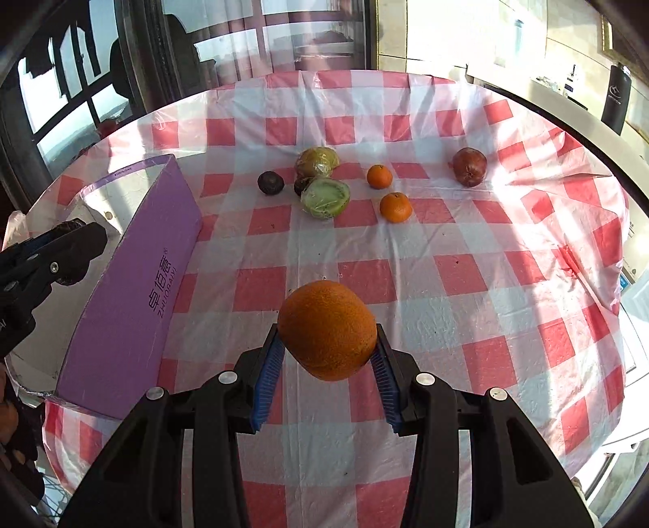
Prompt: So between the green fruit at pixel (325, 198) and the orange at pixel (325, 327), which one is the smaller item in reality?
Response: the orange

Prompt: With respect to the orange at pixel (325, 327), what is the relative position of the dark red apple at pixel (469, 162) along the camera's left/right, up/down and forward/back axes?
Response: 22.8 centimeters right; 19.1 centimeters up; 23.1 centimeters forward

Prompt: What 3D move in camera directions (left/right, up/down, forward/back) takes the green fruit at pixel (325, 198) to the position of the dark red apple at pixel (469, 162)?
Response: 22.8 centimeters right; 8.3 centimeters up; 2.2 centimeters forward

